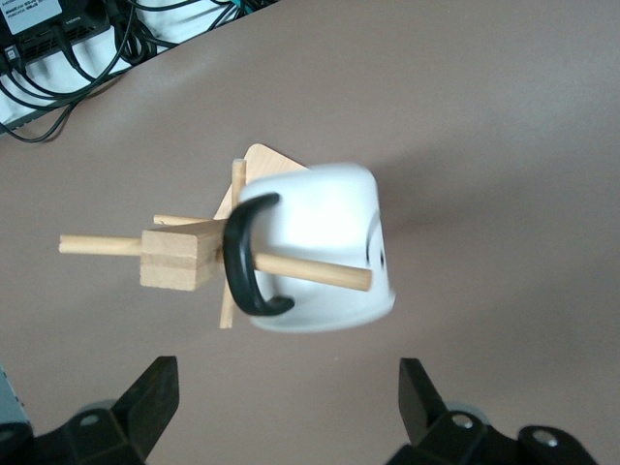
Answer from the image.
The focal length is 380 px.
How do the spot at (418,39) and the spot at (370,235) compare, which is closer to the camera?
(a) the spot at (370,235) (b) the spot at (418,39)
(a) the spot at (370,235)
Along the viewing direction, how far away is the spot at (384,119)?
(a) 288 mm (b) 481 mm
(b) 481 mm
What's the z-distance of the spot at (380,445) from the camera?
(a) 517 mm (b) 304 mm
(a) 517 mm
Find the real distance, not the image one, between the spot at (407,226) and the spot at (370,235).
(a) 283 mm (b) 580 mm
(a) 283 mm
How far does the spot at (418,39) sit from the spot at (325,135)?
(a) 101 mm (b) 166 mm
(b) 166 mm
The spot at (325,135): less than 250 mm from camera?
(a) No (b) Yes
(a) No
